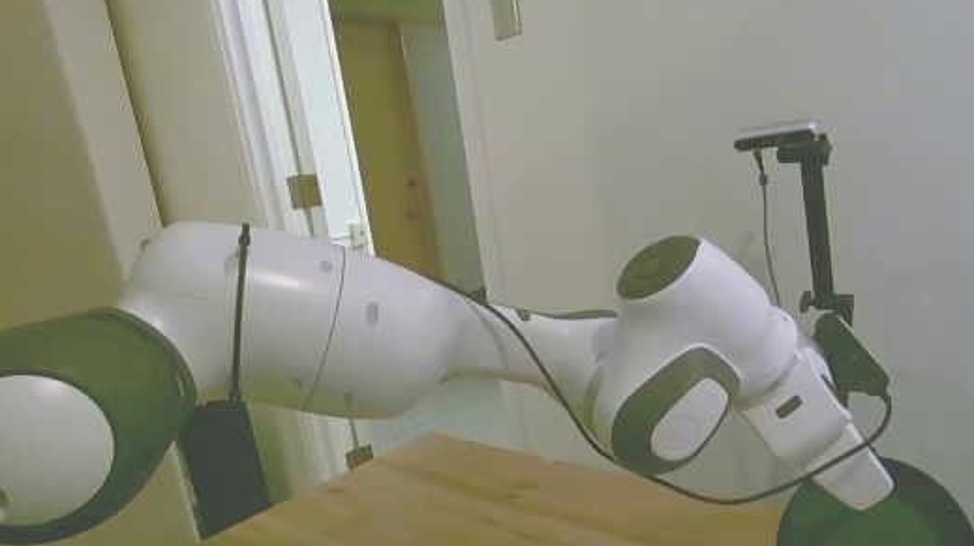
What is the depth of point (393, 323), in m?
0.431
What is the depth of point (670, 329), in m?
0.529
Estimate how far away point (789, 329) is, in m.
0.575
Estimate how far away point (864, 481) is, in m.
0.565
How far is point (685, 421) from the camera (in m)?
0.531
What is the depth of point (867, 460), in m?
0.556
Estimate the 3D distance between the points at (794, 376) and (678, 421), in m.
0.113
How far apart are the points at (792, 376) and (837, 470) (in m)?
0.078
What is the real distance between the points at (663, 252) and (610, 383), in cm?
10.5
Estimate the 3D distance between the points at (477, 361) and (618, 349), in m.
0.113
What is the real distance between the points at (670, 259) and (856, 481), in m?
0.225
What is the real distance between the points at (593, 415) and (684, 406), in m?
0.072
